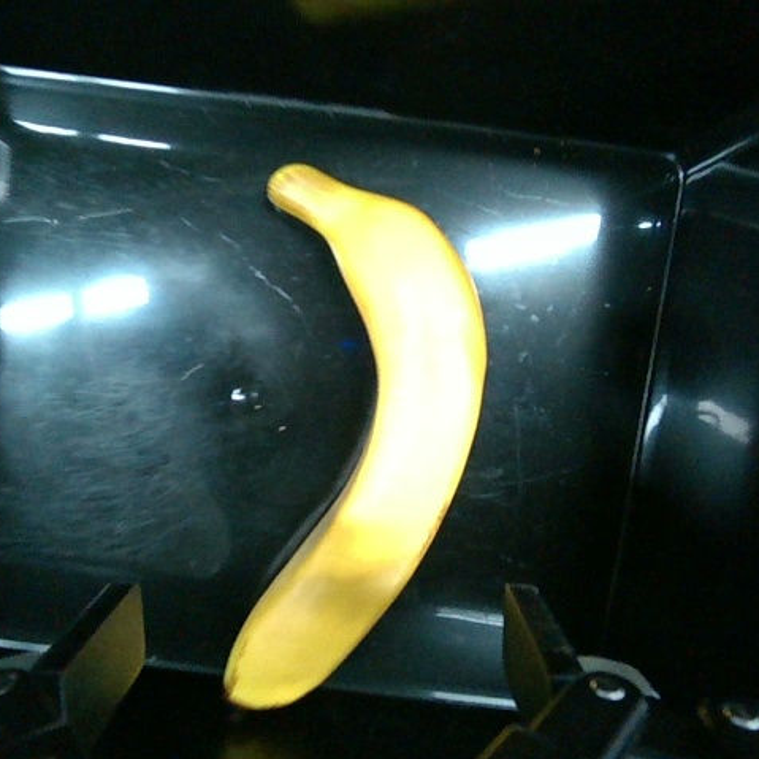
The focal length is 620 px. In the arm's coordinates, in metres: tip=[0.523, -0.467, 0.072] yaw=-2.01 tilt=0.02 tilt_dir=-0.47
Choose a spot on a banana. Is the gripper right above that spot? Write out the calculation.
Banana: at (411, 286)
Where the gripper would land: (329, 574)
Error right in the picture ≈ 0.027 m
Error up in the picture ≈ 0.091 m
Picture right, in the arm's axes = (cos(yaw), sin(yaw)) = (cos(-2.01), sin(-2.01)) = (-0.425, -0.905)
Picture up, in the arm's axes = (-sin(yaw), cos(yaw)) = (0.905, -0.425)
Move = error right × picture right + error up × picture up = 0.027 × (-0.425, -0.905) + 0.091 × (0.905, -0.425) = (0.071, -0.063) m
Goal = tip + move = (0.523, -0.467) + (0.071, -0.063) = (0.594, -0.530) m
Length of the move = √(0.071² + (-0.063)²) = 0.095 m
Lined up (within 0.02 m)? 0.095 ≥ 0.02, so no
